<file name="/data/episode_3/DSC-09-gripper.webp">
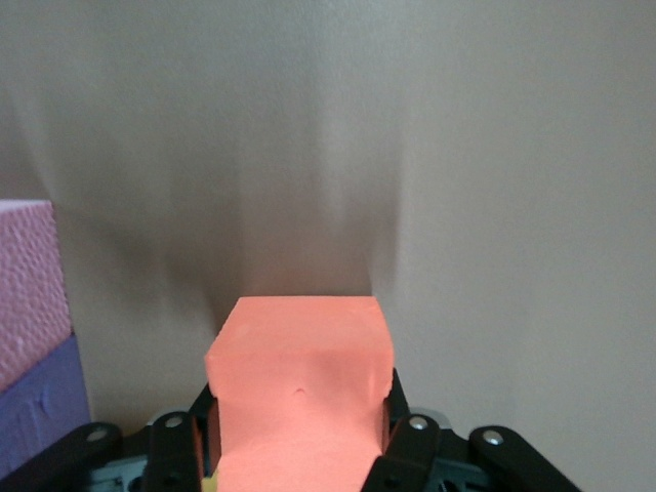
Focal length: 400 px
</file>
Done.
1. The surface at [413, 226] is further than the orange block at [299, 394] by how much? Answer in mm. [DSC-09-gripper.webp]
around 56 mm
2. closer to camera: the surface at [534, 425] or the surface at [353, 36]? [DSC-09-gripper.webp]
the surface at [353, 36]
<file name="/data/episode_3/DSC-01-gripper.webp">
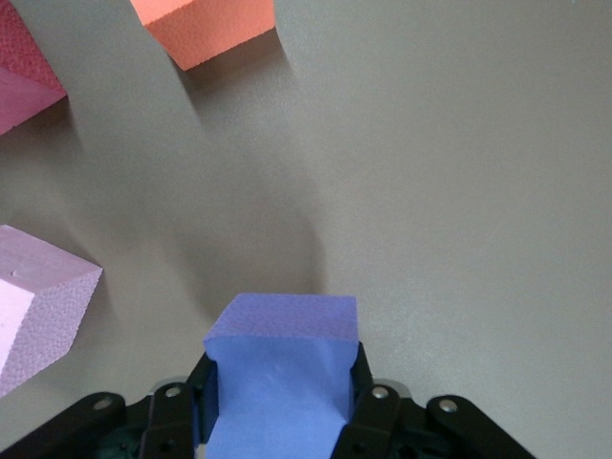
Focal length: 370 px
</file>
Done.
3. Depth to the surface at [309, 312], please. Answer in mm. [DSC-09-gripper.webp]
around 154 mm
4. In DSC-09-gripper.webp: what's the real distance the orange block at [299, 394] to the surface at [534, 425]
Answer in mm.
around 157 mm
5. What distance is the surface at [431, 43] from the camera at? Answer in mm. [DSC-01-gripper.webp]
around 216 mm
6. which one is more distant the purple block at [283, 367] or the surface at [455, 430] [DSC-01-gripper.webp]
the purple block at [283, 367]
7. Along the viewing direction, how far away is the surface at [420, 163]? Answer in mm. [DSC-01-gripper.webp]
around 223 mm
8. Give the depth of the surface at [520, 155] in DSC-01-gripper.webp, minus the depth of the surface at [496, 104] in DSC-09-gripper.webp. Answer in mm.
52 mm
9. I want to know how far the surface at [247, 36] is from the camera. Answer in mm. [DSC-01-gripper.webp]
around 208 mm
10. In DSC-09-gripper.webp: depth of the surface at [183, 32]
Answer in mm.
around 152 mm
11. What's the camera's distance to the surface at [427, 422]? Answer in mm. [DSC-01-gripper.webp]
around 108 mm
